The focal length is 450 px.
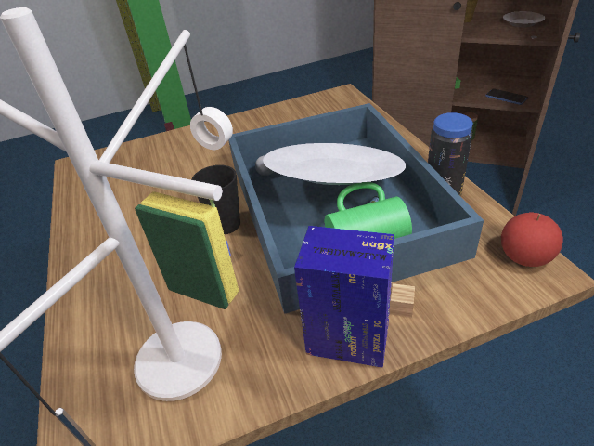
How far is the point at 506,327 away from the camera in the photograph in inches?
23.55

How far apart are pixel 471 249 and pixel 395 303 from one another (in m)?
0.157

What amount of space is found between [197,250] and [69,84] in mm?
2597

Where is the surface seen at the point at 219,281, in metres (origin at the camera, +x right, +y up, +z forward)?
(-0.066, -0.049, 0.382)

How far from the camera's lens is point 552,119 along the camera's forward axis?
2198 mm

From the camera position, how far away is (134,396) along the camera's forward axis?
56.0 cm

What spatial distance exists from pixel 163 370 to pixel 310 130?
546 mm

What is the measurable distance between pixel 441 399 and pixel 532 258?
71.2 cm

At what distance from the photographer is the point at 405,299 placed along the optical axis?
59.6 cm

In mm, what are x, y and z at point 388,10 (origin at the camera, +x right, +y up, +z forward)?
(347, 806, 1712)

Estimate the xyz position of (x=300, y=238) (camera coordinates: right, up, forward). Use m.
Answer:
(0.005, -0.025, 0.745)

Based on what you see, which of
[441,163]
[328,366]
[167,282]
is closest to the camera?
[167,282]

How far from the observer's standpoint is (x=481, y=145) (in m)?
2.055

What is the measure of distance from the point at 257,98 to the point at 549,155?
1.576 m

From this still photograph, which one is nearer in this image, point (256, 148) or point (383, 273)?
point (383, 273)

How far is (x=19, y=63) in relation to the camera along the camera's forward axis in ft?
7.797

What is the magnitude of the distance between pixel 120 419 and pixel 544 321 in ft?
4.091

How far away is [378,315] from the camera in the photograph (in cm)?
49.2

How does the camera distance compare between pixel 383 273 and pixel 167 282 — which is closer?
pixel 167 282

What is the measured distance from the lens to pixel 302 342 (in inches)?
23.48

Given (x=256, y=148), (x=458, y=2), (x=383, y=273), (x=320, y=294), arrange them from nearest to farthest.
(x=383, y=273) → (x=320, y=294) → (x=256, y=148) → (x=458, y=2)

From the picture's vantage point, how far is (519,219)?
0.637 metres

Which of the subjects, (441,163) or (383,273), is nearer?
(383,273)
